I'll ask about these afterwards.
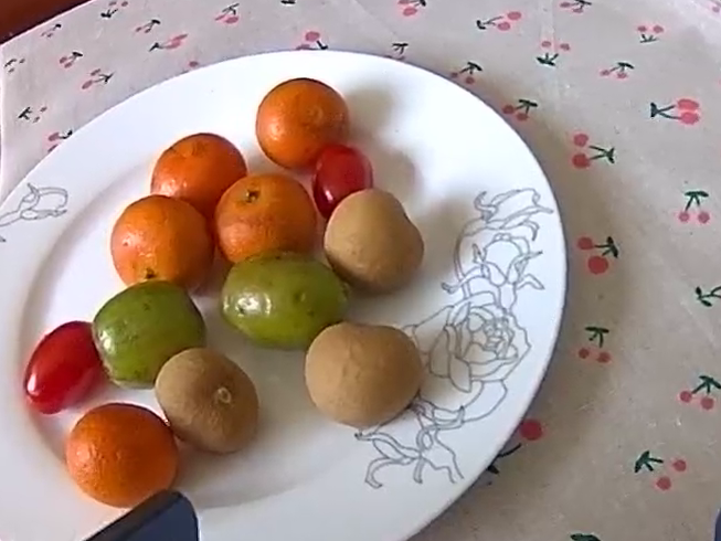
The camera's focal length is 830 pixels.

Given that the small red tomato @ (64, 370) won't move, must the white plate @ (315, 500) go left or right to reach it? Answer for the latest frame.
left
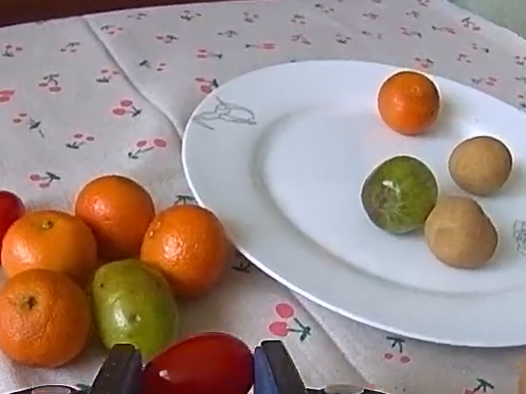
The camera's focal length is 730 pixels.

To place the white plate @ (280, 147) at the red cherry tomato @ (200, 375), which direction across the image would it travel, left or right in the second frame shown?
left
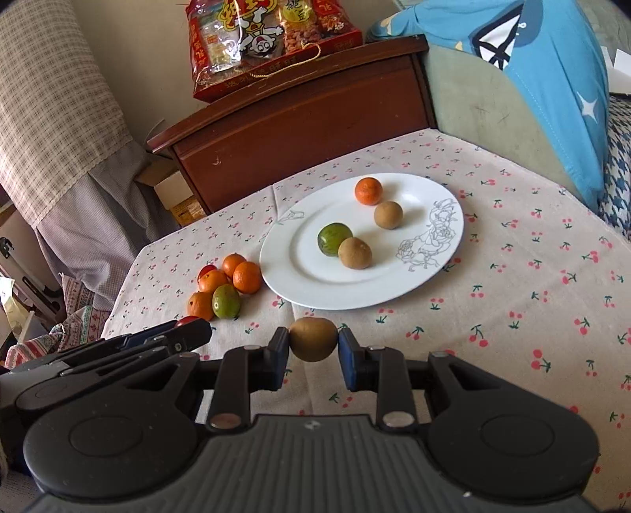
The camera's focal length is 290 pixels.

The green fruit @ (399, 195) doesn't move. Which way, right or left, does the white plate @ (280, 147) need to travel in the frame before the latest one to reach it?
right
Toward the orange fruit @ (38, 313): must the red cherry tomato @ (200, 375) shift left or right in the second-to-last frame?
left
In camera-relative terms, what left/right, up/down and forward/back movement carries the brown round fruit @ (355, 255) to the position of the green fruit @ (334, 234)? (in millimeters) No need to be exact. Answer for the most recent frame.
left 16, up 19, forward 19
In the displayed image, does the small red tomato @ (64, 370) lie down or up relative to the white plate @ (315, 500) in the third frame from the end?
up
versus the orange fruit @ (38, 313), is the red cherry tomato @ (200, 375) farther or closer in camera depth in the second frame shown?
closer
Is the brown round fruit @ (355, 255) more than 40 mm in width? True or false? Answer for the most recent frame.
false
